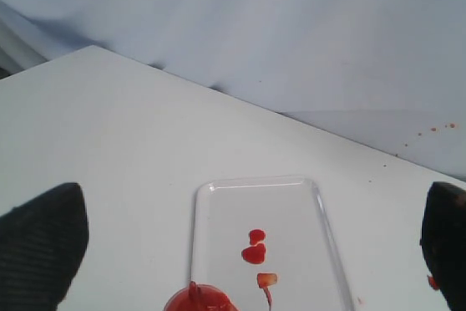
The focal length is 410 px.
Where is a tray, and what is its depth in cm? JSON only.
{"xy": [311, 295], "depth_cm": 50.4}
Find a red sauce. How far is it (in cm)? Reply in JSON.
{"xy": [254, 253], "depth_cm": 55.5}
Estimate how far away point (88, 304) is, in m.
0.499
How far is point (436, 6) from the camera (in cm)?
55.8
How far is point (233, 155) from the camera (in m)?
0.736
